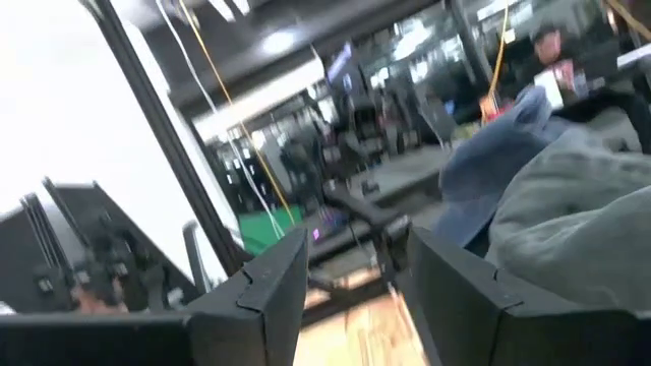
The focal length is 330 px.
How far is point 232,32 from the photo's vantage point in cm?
378.8

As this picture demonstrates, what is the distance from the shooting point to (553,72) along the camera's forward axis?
2277 mm

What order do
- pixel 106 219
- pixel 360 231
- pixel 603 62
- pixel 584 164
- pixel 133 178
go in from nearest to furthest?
1. pixel 584 164
2. pixel 360 231
3. pixel 603 62
4. pixel 106 219
5. pixel 133 178

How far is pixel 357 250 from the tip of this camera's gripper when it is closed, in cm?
102.5

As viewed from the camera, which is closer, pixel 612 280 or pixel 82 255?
pixel 612 280

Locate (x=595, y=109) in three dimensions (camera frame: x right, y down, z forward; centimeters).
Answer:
(207.6, -58.0, 257.4)

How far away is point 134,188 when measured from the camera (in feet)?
11.26

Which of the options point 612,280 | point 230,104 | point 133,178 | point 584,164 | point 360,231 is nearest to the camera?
point 612,280

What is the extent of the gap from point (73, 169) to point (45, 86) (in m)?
0.80

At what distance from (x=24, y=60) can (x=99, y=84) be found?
1.882 ft

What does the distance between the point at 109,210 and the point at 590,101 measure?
4.15 meters

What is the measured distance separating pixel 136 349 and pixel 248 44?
4204 millimetres

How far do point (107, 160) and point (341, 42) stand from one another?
278.3 centimetres

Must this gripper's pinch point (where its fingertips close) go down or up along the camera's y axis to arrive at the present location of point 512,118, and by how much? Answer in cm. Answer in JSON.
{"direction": "up", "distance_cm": 7.8}

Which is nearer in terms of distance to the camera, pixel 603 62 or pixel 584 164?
pixel 584 164

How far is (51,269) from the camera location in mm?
2552

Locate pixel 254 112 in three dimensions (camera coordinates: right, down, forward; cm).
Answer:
(-93.7, -85.9, 401.8)

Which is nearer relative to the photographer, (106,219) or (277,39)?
(106,219)

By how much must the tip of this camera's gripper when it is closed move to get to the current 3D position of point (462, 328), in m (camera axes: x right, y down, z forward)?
(0.018, 0.014, -0.037)

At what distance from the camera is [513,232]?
225 millimetres

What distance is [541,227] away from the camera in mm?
210

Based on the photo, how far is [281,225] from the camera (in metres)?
3.99

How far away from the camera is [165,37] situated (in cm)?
389.6

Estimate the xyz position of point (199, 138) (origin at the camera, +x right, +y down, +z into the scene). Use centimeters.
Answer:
(-165.1, -55.2, 412.0)

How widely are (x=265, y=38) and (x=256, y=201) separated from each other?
1.97 m

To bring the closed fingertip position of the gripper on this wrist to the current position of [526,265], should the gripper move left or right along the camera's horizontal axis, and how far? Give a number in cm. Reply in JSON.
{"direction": "right", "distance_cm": 10.9}

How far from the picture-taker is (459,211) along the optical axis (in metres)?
0.37
